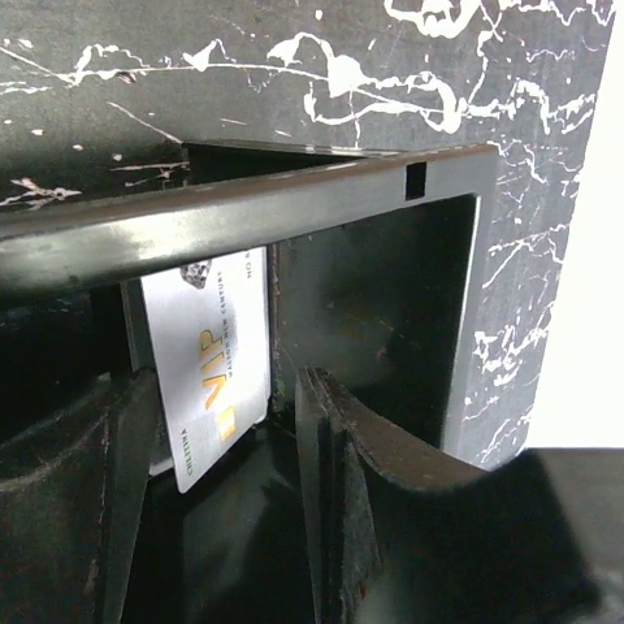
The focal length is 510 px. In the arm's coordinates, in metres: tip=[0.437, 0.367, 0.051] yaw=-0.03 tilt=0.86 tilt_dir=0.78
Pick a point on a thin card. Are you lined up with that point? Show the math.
Thin card: pixel (206, 306)
Going straight down, the gripper lands at: (196, 359)
Gap right in the image ≈ 0.004 m
Gap up in the image ≈ 0.016 m
Image right, in the arm's axes = (cos(yaw), sin(yaw)) = (cos(-0.03), sin(-0.03)) = (1.000, -0.030)
Image up, in the arm's axes = (-sin(yaw), cos(yaw)) = (0.030, 1.000)
Move = gap right × image right + gap up × image up = 0.004 × (1.000, -0.030) + 0.016 × (0.030, 1.000) = (0.004, 0.016) m
New position = tip + move = (0.437, 0.367) + (0.004, 0.016) = (0.441, 0.383) m
Length of the move = √(0.004² + 0.016²) = 0.016 m
Lined up (within 0.02 m)? 0.016 < 0.02, so yes
